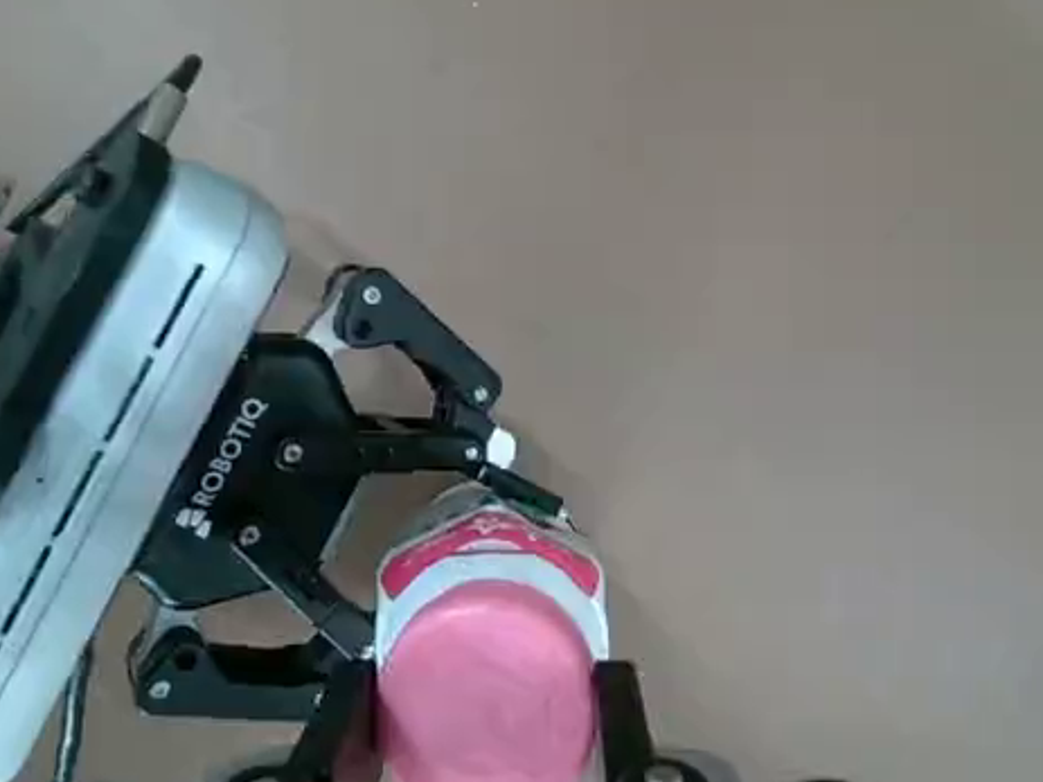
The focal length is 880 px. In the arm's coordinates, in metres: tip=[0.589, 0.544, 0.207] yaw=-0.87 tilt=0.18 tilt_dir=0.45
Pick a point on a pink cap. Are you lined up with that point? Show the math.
Pink cap: pixel (483, 701)
Where the gripper would land: (491, 697)
Offset right in the picture ≈ -0.001 m
Offset up in the picture ≈ 0.003 m
Picture right, in the arm's axes = (cos(yaw), sin(yaw)) = (cos(-0.87), sin(-0.87)) = (0.645, -0.764)
Picture up, in the arm's axes = (-sin(yaw), cos(yaw)) = (0.764, 0.645)
Move = offset right × picture right + offset up × picture up = -0.001 × (0.645, -0.764) + 0.003 × (0.764, 0.645) = (0.002, 0.003) m
Target = tip + move = (0.589, 0.544) + (0.002, 0.003) = (0.591, 0.547) m
Distance to move = √(0.002² + 0.003²) = 0.004 m
Lined up (within 0.02 m)? 0.004 < 0.02, so yes
